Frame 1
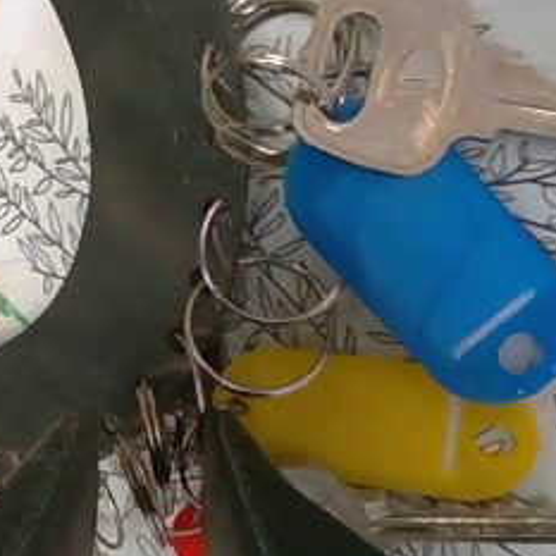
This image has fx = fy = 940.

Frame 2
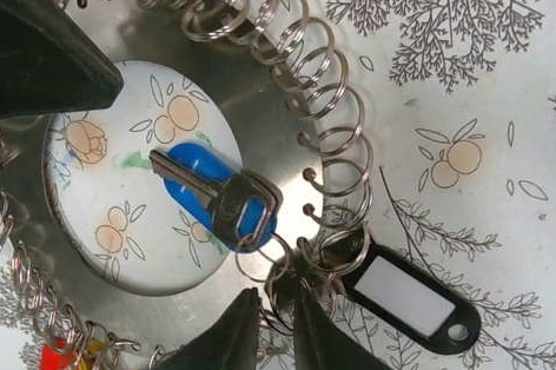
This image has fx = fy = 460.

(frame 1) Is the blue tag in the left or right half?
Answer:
Right.
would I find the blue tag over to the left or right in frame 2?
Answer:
Left.
